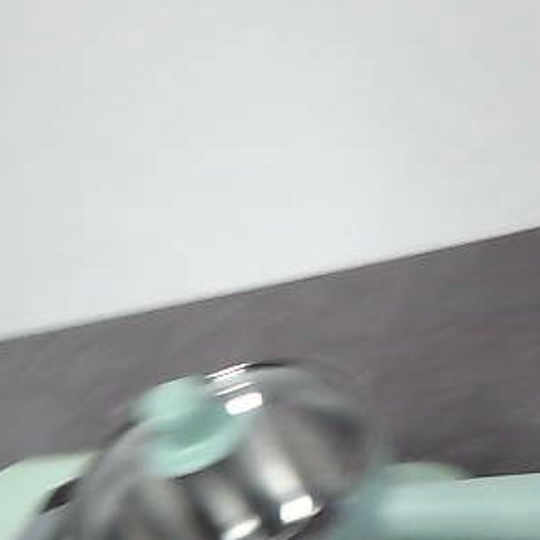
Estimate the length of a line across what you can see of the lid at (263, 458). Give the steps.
Actual span ≈ 15.0 cm
Edge pixels: (76, 533), (367, 417)
Apparent span = sqrt((367 - 76)^2 + (533 - 417)^2) = 313 px
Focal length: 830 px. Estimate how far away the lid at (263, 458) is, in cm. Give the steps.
Depth = focal length * actual span / apparent span = 830 * 15.0 / 313 = 39.8 cm
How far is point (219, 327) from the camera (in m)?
0.855
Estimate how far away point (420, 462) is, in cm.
56.7
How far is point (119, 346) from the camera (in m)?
0.916
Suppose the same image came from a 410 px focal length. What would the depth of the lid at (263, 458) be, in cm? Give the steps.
Depth = focal length * actual span / apparent span = 410 * 15.0 / 313 = 19.6 cm
